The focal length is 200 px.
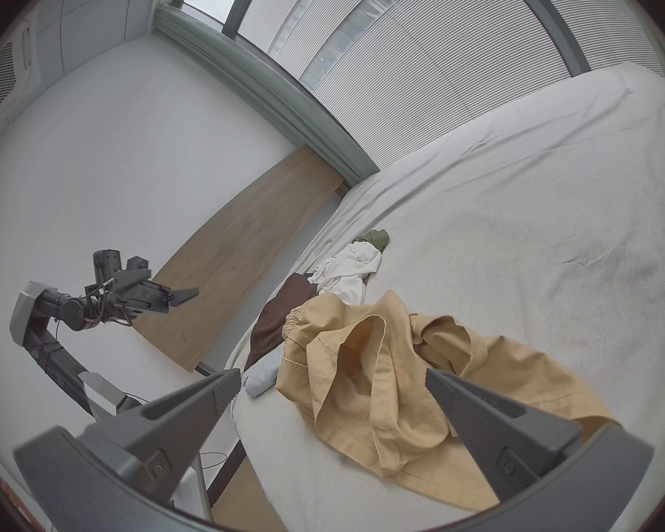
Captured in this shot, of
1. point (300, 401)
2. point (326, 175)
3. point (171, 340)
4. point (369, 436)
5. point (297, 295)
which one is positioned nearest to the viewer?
point (369, 436)

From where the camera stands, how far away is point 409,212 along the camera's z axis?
53.5 centimetres

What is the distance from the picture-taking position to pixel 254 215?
3.351 ft

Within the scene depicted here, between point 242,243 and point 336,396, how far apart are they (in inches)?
35.78

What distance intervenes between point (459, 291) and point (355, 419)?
8.89 inches

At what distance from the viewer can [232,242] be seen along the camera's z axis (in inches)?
36.64

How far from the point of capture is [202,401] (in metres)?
0.056

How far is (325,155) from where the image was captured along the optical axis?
4.255ft

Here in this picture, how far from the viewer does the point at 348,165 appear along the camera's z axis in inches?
51.07

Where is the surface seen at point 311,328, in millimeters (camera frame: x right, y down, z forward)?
(-31, 92, 288)

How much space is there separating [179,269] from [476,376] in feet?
3.403

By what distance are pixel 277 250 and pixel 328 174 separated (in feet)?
2.266

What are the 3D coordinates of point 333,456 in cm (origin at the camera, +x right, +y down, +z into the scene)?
(0.2, 25.7, 20.6)

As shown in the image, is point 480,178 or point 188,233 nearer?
point 480,178

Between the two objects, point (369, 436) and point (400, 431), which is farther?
point (369, 436)

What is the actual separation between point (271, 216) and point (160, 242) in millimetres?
583

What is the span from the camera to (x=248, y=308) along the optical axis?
37.10 inches

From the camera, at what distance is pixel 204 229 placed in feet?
2.844

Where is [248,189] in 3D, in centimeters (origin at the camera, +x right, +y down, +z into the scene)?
(-46.4, -42.9, 103.2)

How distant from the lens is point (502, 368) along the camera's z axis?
0.412ft

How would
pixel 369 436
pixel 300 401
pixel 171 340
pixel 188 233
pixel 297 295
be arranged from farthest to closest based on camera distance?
pixel 188 233, pixel 171 340, pixel 297 295, pixel 300 401, pixel 369 436

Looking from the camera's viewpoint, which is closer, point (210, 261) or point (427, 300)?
point (427, 300)

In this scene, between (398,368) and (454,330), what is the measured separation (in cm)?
7.6
